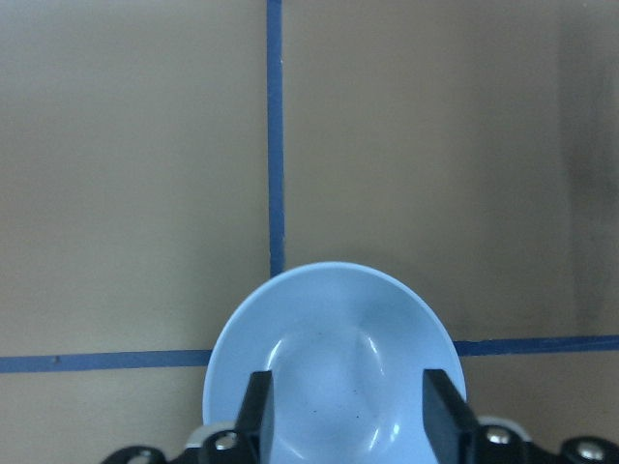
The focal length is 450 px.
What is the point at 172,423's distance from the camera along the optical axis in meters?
0.28

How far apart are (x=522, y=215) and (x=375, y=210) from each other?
97mm

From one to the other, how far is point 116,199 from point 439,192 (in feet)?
0.68

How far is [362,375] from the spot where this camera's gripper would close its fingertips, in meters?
0.11

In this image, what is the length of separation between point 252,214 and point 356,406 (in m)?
0.13

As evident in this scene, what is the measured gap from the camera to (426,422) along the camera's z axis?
152mm

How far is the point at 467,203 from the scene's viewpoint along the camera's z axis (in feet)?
0.96

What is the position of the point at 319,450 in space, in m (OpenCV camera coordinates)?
(0.004, 0.127, 0.262)

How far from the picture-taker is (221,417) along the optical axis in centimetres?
23.3

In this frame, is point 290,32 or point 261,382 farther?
point 290,32

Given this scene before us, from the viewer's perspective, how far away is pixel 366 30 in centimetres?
29.5

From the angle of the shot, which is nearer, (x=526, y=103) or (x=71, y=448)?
(x=71, y=448)

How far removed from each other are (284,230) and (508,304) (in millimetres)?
151

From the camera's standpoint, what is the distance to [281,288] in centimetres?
24.6

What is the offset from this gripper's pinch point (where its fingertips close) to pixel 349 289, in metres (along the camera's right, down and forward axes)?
(0.009, -0.026, 0.095)

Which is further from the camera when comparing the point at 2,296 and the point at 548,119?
the point at 548,119

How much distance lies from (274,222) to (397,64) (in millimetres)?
132

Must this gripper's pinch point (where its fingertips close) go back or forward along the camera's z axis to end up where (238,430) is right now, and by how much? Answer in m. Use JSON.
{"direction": "back", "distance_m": 0.044}

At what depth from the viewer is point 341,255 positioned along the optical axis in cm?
28.7

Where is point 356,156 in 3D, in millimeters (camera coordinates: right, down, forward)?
(29, -50, 291)

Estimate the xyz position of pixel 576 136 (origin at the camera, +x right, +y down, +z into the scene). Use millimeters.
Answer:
(176, -65, 297)

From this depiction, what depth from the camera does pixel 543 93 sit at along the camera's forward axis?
29.8cm

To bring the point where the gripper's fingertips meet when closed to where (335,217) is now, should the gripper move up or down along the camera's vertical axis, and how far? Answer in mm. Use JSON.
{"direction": "up", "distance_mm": 68}

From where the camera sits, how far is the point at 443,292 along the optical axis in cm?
28.8

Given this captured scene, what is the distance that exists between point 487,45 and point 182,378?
29.3 cm
